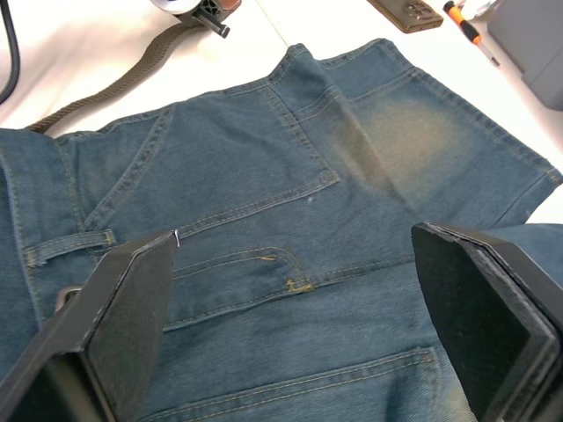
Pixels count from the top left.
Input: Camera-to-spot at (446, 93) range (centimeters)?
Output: 40.3
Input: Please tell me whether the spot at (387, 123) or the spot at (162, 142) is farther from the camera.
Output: spot at (387, 123)
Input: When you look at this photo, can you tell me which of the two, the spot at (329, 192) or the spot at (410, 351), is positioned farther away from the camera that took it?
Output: spot at (329, 192)
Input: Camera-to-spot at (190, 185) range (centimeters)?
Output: 29.9
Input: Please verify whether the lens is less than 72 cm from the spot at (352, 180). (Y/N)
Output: Y.
